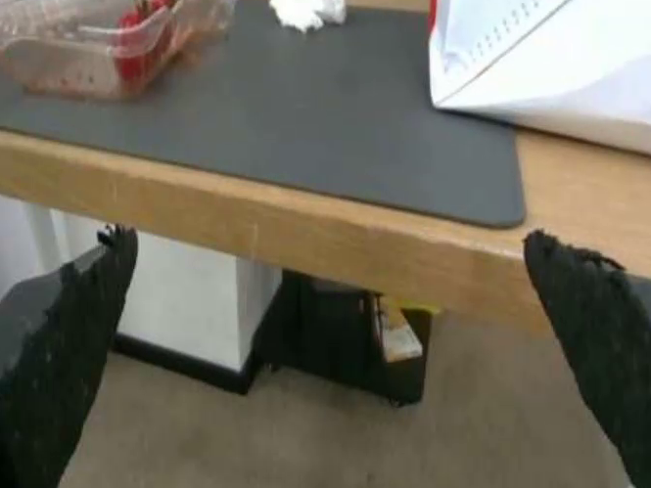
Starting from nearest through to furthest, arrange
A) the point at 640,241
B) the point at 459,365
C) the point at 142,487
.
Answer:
the point at 640,241
the point at 142,487
the point at 459,365

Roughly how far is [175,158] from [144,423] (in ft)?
3.461

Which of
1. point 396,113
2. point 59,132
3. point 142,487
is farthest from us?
point 142,487

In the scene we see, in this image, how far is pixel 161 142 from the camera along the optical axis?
228 mm

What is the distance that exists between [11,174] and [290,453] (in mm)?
971

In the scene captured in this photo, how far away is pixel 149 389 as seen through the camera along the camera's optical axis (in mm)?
1211

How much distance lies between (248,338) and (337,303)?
277mm

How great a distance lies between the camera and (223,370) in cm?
122.2

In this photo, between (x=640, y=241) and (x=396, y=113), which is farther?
(x=396, y=113)

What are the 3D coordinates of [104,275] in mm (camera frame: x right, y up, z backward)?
(-48, -5, -101)

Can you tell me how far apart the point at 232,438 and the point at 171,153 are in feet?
3.269

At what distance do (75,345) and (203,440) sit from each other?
1.108 metres

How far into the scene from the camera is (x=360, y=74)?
0.323 meters

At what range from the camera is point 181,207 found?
206 millimetres

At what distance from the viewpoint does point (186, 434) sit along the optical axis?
1125mm

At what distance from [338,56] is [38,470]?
1.052ft

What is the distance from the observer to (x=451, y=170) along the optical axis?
21.7 cm

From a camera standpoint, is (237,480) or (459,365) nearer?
(237,480)

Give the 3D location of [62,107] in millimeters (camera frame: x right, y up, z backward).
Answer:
(-145, 57, -254)

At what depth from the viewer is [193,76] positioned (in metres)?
0.305

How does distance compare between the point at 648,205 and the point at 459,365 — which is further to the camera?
the point at 459,365

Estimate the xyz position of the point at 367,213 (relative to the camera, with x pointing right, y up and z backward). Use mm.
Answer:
(16, 9, -190)

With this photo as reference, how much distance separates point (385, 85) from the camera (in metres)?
0.310
